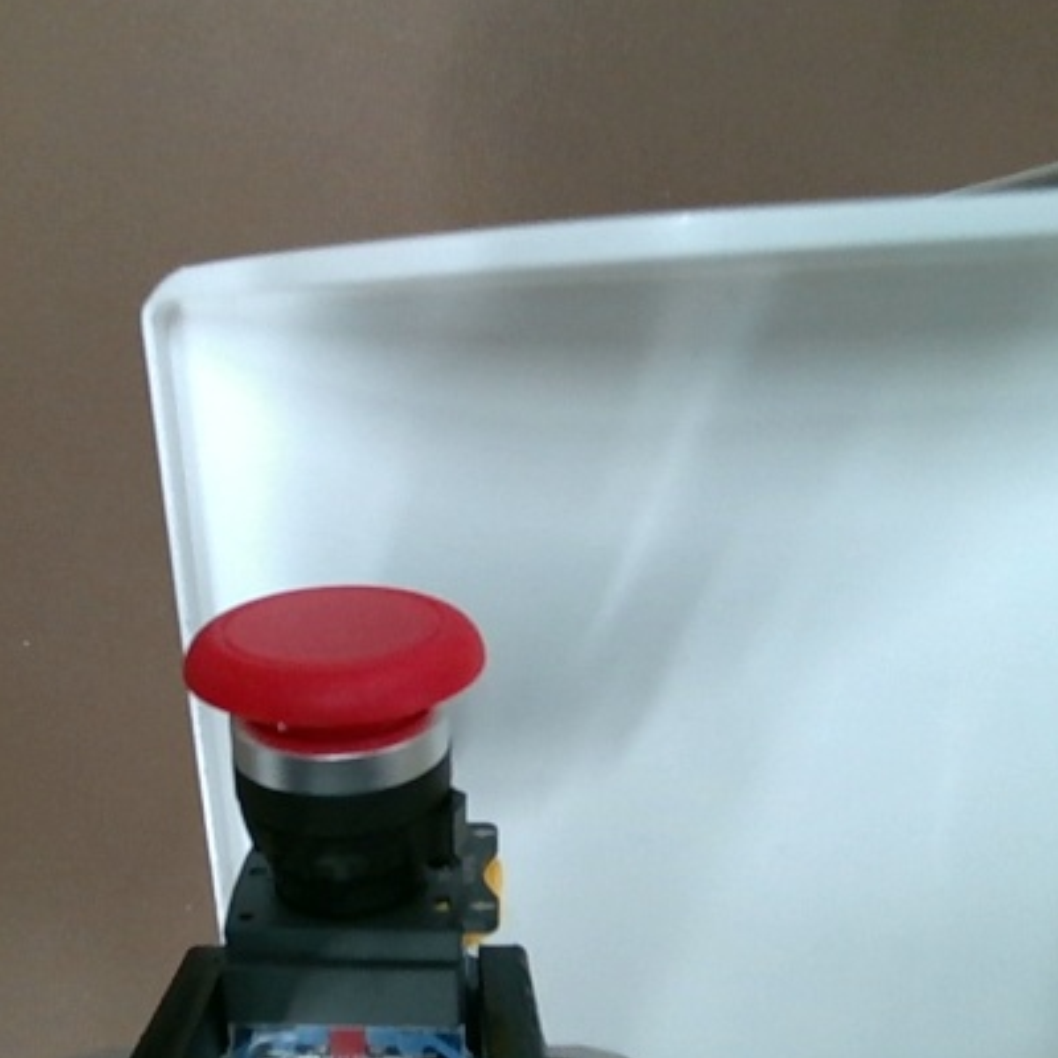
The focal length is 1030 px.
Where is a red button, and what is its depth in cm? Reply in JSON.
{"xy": [329, 667], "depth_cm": 13.1}
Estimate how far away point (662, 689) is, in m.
0.251
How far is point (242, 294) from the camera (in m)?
0.204
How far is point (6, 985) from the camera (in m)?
0.396
